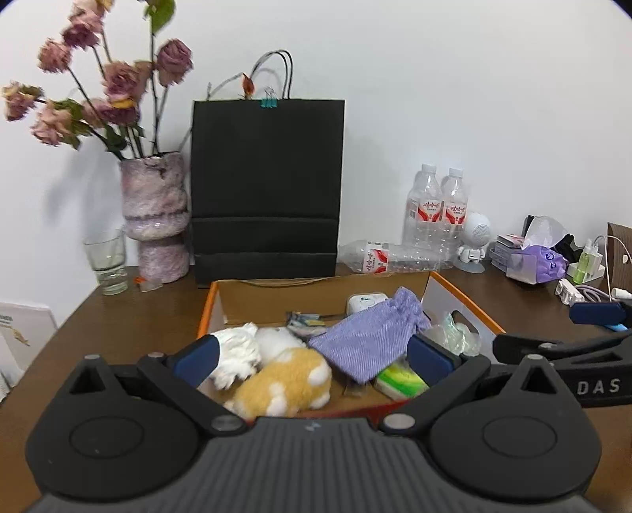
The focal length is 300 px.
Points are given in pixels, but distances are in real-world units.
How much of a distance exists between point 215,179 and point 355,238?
32.7 centimetres

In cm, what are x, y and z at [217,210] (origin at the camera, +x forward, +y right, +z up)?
(46.9, -16.2, 9.0)

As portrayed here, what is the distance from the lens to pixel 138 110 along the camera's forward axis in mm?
341

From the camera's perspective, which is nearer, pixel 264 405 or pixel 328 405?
pixel 264 405

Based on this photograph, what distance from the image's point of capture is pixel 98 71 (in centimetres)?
41.2

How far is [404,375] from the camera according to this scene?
30.0cm

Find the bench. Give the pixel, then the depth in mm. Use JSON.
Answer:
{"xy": [119, 315], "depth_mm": 409}

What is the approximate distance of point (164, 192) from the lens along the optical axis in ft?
1.479

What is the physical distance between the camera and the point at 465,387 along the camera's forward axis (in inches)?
2.79

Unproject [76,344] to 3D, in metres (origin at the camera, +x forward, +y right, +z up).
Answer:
(0.326, -0.358, -0.120)

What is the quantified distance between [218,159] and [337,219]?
224mm

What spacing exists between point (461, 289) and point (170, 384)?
1.895 ft

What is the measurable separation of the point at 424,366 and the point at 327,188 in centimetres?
39.5

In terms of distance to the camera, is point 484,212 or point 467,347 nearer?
point 467,347

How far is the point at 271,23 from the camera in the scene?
435 millimetres

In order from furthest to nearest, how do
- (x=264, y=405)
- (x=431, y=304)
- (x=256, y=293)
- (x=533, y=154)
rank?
(x=533, y=154)
(x=431, y=304)
(x=256, y=293)
(x=264, y=405)

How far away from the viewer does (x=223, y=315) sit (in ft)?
1.321

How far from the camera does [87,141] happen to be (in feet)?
1.570
